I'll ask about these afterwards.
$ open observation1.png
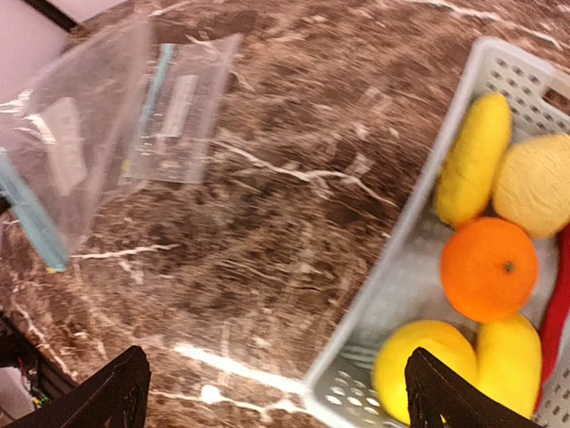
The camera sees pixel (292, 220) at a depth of 279 millimetres.
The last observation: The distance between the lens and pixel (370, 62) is 282 millimetres.
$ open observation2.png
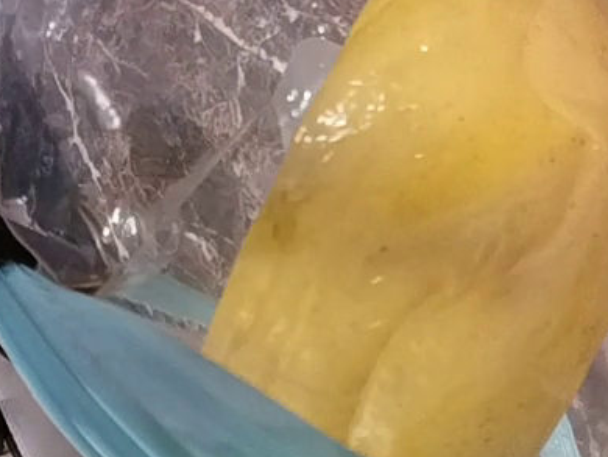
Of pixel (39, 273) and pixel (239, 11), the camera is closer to pixel (39, 273).
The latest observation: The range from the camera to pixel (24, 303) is 56 millimetres.
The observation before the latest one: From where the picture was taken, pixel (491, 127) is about 189 millimetres away.
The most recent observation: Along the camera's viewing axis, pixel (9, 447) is 709 millimetres out.
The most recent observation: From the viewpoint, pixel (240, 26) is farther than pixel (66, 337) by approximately 200 millimetres.
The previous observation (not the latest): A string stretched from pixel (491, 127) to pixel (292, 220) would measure 190 millimetres.
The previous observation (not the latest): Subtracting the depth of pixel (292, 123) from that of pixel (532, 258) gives -148 millimetres.
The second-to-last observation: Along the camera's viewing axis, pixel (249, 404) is 257 millimetres out.
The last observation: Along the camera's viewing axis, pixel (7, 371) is 622 millimetres out.
